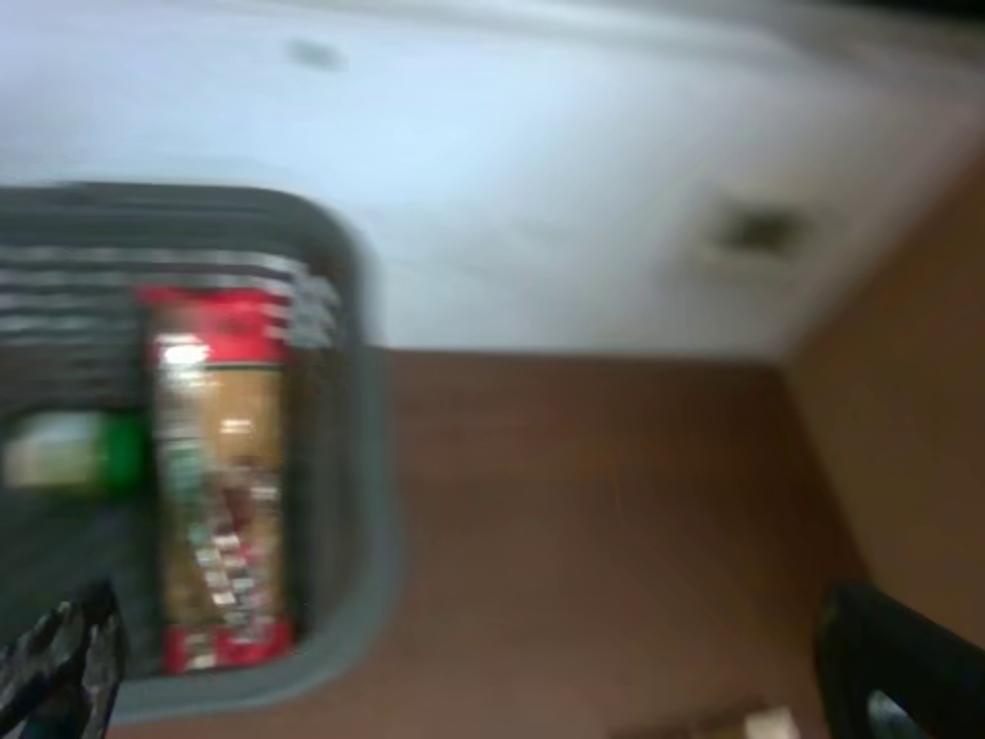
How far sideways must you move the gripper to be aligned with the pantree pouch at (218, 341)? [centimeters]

17.8 cm to the left

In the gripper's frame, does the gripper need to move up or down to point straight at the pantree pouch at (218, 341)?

down

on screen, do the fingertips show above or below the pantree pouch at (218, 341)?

below

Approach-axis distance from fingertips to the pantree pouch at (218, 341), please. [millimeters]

350 mm

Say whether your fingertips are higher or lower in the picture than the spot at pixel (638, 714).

higher

